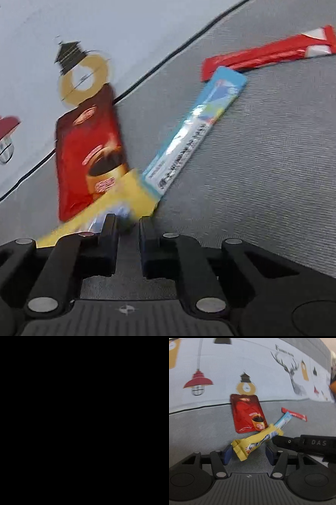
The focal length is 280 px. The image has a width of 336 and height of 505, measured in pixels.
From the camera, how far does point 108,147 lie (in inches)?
8.51

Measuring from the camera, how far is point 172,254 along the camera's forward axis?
3.76 inches

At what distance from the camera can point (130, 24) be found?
246 mm

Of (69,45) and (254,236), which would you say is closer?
(254,236)

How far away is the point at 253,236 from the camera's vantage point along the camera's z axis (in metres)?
0.137

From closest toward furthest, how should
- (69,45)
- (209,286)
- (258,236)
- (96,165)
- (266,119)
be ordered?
(209,286) < (258,236) < (266,119) < (96,165) < (69,45)

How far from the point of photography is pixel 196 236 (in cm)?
15.4

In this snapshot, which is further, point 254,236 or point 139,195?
point 139,195

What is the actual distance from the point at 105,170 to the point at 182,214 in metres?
0.075

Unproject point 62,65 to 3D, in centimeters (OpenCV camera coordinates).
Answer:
(-10.7, -10.7, 26.7)

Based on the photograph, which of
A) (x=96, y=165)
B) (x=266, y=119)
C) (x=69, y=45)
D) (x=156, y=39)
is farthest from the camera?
(x=69, y=45)

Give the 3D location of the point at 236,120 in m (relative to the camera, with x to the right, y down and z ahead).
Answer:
(0.043, -0.029, 0.173)

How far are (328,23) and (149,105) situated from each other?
15.3cm

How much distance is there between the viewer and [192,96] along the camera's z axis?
0.660 feet

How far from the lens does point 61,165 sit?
242mm

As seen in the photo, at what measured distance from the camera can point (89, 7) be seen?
252 millimetres

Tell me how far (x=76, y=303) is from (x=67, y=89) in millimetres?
252

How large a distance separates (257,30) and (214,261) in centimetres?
17.5

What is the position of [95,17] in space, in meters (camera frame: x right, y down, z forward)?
(-0.070, -0.152, 0.253)

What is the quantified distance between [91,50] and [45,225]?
0.567 ft

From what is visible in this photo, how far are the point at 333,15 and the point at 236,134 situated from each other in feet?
0.383

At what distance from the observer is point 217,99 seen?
184 mm

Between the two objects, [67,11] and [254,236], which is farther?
[67,11]
